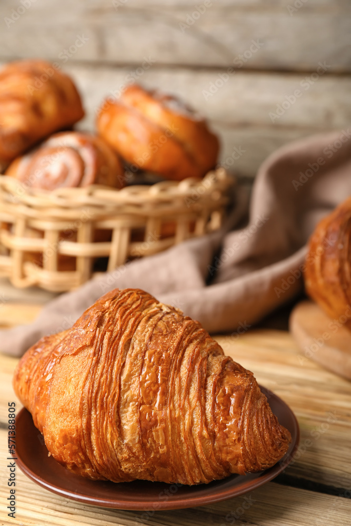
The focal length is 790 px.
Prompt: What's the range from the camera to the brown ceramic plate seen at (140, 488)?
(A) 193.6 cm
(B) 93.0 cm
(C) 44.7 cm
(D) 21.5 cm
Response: C

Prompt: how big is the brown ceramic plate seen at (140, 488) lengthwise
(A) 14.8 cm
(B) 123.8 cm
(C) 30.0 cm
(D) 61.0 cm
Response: A

